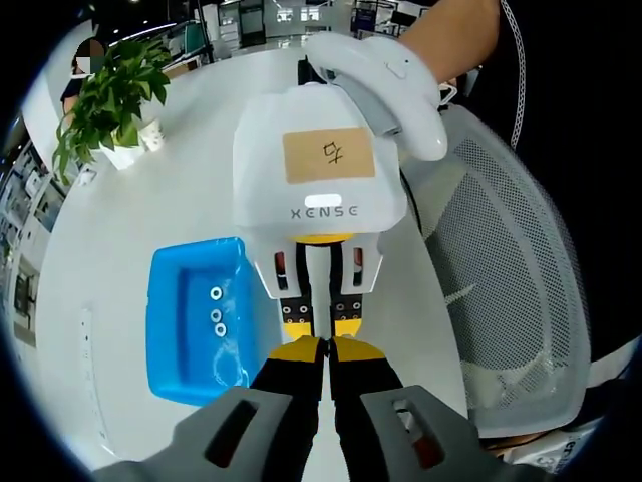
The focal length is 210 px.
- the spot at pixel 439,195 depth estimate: 28 cm
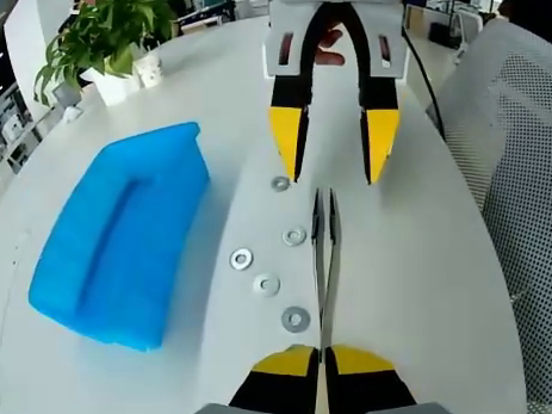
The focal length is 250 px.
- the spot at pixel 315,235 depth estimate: 16 cm
